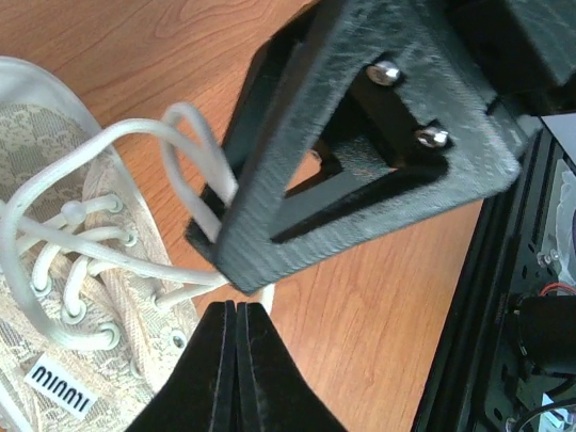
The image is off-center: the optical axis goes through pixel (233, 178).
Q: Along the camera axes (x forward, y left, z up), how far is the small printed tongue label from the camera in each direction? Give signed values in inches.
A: [5.6, 2.5, -2.7]
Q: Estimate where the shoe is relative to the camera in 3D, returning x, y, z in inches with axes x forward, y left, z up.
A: [5.8, 2.4, -2.0]
